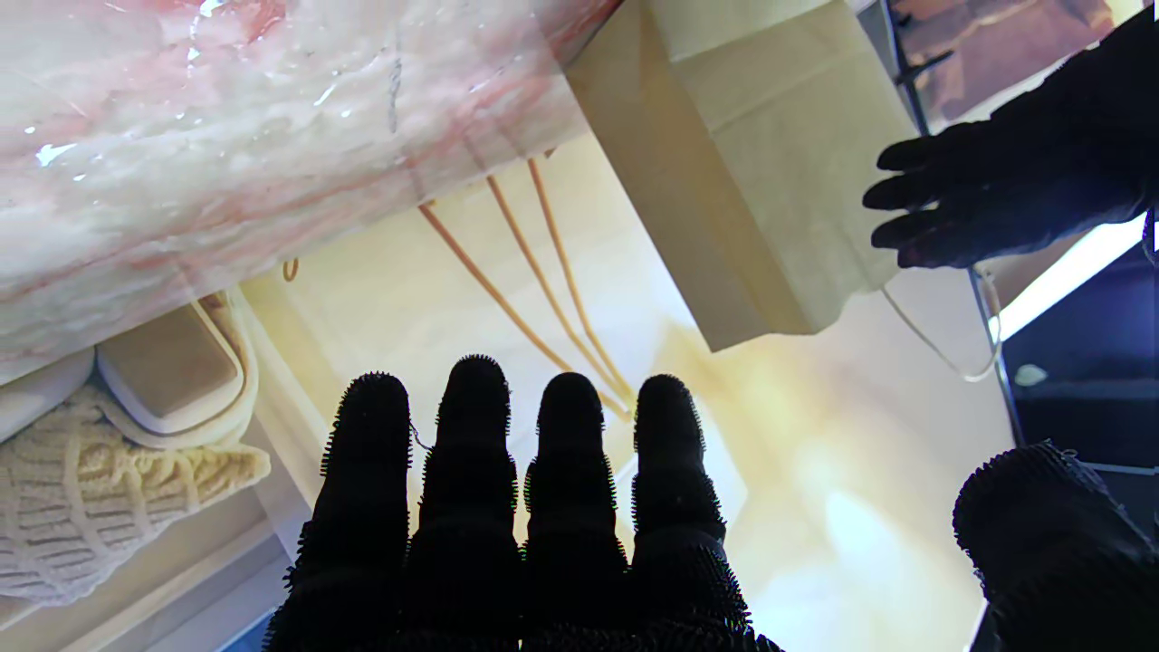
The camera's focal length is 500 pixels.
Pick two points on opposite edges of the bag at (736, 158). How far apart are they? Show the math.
Real span ~ 24.7 cm
Edge pixels: (637, 212), (891, 75)
Span in the image = sqrt((891 - 637)**2 + (212 - 75)**2) = 289 px
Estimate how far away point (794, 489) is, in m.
0.803
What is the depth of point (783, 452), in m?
0.813
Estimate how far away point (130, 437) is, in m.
0.472
